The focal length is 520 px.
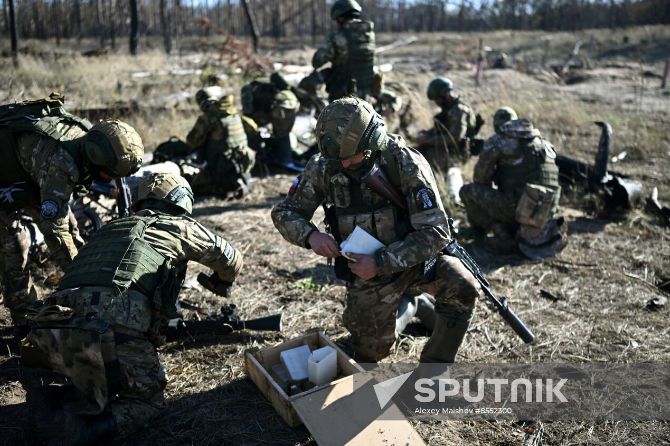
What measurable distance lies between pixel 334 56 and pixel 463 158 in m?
2.57

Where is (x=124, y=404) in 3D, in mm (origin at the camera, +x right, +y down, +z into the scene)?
(-1187, 1027, 2919)

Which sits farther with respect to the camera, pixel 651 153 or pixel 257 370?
pixel 651 153

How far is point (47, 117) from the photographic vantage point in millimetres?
3833

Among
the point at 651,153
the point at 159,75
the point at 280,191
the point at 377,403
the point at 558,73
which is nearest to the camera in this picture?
the point at 377,403

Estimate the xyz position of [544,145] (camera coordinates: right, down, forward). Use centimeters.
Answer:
(230, -86, 576)

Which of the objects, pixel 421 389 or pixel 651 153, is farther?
pixel 651 153

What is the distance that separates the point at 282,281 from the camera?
5.04 meters

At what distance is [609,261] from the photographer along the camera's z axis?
5.76 meters

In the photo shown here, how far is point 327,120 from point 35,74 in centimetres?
1388

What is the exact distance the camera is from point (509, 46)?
94.9ft

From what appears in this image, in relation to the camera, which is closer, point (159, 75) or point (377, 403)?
point (377, 403)

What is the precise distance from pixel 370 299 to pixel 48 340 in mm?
1910

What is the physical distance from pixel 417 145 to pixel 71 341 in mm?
6957

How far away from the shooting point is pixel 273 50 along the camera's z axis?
26.0 meters

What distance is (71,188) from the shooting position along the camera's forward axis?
367cm

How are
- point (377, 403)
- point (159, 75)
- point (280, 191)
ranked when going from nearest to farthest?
point (377, 403) → point (280, 191) → point (159, 75)

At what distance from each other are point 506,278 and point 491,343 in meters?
1.40

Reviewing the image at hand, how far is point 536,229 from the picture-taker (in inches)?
225

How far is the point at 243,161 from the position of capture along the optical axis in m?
7.29

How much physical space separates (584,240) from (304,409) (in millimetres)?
4722

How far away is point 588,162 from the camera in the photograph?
28.9ft

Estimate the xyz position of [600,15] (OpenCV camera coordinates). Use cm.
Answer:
(1814, -1426, 3606)
